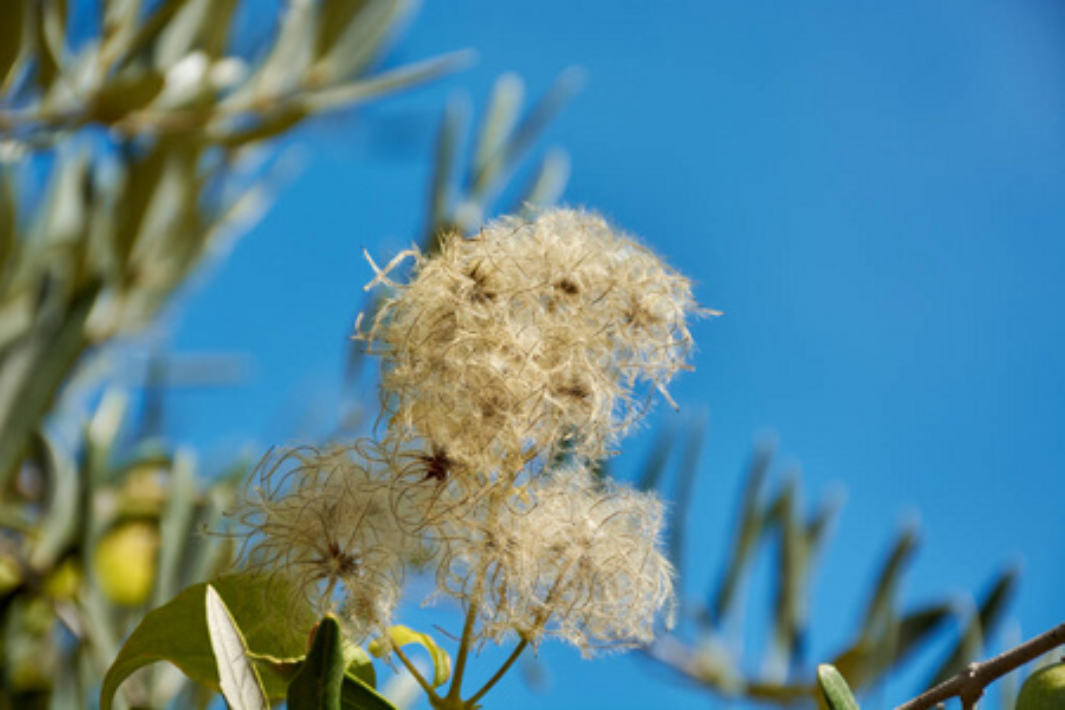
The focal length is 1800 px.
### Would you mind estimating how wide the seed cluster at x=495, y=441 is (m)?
0.076 metres

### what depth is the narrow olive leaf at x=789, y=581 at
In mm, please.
471 millimetres

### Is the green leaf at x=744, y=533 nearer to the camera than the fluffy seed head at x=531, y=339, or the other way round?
the fluffy seed head

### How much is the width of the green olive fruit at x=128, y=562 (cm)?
1.7 centimetres

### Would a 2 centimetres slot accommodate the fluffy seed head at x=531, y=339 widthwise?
no

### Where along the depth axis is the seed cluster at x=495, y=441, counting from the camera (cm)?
27.9 centimetres

